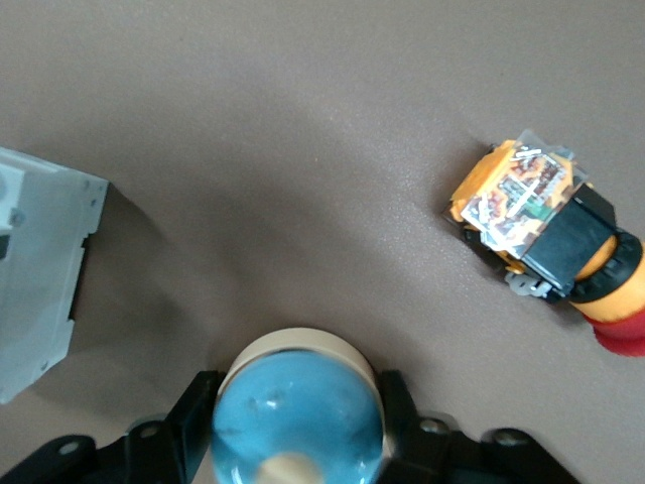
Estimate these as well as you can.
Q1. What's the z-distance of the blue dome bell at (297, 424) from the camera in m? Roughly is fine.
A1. Approximately 0.11 m.

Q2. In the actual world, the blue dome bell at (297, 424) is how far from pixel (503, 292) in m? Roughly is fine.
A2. Approximately 0.09 m.

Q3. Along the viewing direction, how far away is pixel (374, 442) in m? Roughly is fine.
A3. Approximately 0.12 m.

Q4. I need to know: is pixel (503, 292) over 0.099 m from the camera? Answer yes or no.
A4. Yes.

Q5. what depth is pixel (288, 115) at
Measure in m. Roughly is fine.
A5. Approximately 0.14 m.

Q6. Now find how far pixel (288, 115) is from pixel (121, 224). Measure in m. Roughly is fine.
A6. Approximately 0.07 m.

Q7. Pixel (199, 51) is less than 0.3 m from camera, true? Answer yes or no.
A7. Yes.

